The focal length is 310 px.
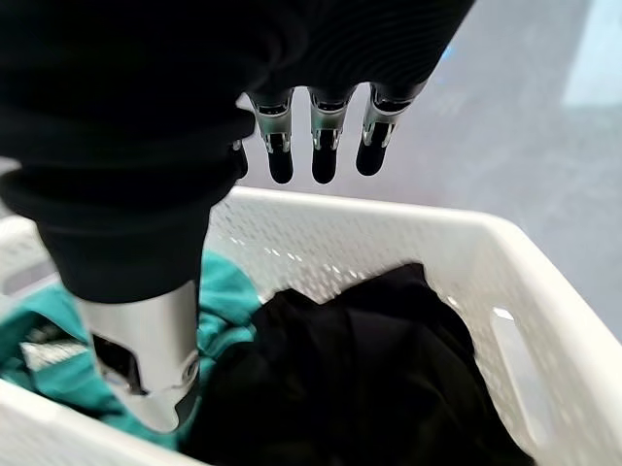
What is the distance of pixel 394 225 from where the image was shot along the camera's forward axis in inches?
11.84

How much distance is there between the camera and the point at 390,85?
9.8cm

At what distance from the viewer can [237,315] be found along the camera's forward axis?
25.6cm

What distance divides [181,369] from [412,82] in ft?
0.353

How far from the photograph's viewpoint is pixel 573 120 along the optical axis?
12.78 inches

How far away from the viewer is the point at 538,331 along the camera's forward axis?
0.185 meters

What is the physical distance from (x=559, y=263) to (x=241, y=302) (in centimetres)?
37.6

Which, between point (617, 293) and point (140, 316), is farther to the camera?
point (617, 293)

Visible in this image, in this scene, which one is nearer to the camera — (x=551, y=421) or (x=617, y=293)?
(x=551, y=421)

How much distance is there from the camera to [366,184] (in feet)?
1.423

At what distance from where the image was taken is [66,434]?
144 mm

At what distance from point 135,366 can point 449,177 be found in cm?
40.7

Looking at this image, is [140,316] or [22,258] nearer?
[140,316]

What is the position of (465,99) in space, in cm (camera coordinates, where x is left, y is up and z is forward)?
(-19.6, 17.2, 35.9)

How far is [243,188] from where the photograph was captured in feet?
1.116

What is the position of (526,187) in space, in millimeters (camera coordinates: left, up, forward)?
(-268, 69, 360)

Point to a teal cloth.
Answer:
(224,296)

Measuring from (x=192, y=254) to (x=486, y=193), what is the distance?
0.406 metres
